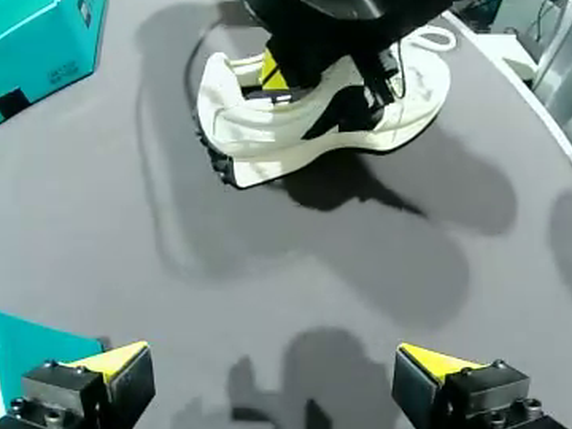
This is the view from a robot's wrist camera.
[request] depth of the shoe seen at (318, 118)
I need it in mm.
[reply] The camera is 282 mm from the shoe seen at (318, 118).
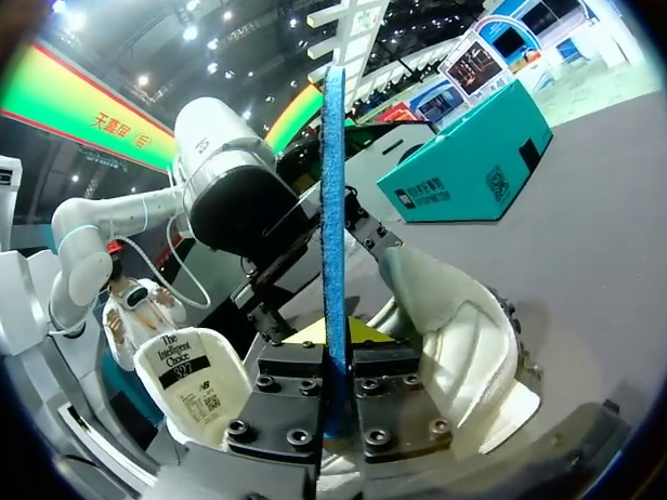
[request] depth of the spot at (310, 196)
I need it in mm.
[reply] The camera is 168 mm from the spot at (310, 196).
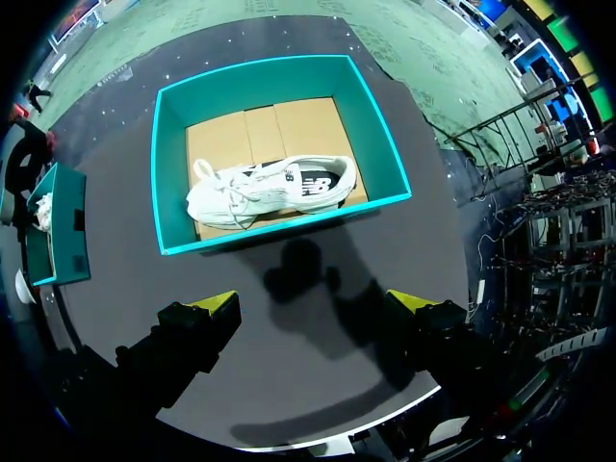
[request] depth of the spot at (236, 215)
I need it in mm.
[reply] The camera is 299 mm from the spot at (236, 215).
